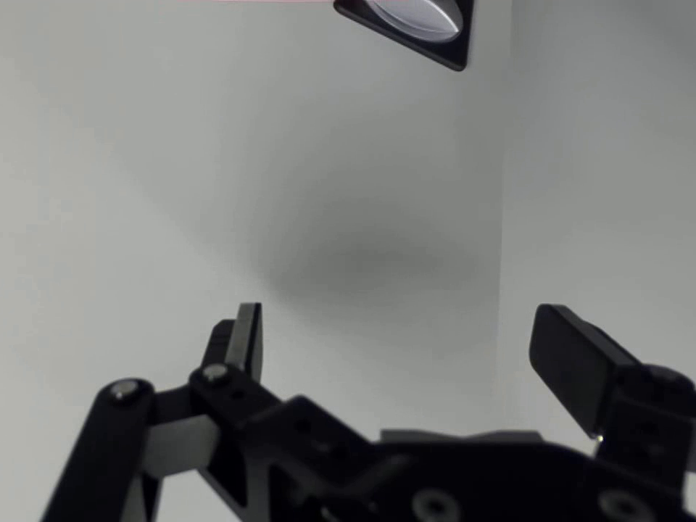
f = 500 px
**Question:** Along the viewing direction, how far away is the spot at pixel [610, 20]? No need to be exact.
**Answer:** 671mm

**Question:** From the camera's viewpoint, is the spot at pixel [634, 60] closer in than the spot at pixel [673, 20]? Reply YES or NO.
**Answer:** YES

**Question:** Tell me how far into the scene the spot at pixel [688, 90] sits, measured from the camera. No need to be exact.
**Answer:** 688mm

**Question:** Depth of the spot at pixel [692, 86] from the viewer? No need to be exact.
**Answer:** 705mm

